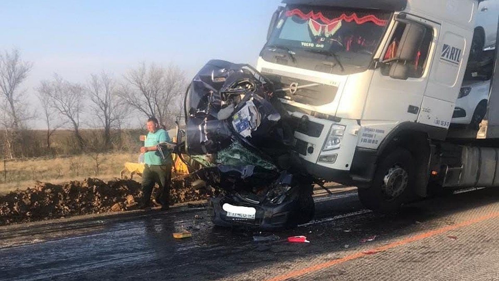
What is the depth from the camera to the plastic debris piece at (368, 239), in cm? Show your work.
Edges: (360, 241), (376, 236)
True span across the line of sight ≈ 20.1 cm
Span in pixels = √((376 − 360)² + (241 − 236)²) = 17 px
Focal length ≈ 520 px
Distance = focal length × true span ÷ span in pixels = 520 × 20.1 ÷ 17 = 614.8 cm
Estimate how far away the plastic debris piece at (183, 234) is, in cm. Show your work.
Edges: (172, 236), (191, 232)
True span across the line of sight ≈ 24.1 cm
Span in pixels = √((191 − 172)² + (236 − 232)²) = 19 px
Distance = focal length × true span ÷ span in pixels = 520 × 24.1 ÷ 19 = 659.6 cm
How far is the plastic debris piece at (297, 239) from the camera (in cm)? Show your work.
Edges: (287, 240), (309, 241)
True span across the line of sight ≈ 26.1 cm
Span in pixels = √((309 − 287)² + (241 − 240)²) = 22 px
Distance = focal length × true span ÷ span in pixels = 520 × 26.1 ÷ 22 = 616.9 cm
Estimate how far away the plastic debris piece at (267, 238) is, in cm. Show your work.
Edges: (252, 239), (279, 237)
True span across the line of sight ≈ 31.9 cm
Span in pixels = √((279 − 252)² + (239 − 237)²) = 27 px
Distance = focal length × true span ÷ span in pixels = 520 × 31.9 ÷ 27 = 614.4 cm
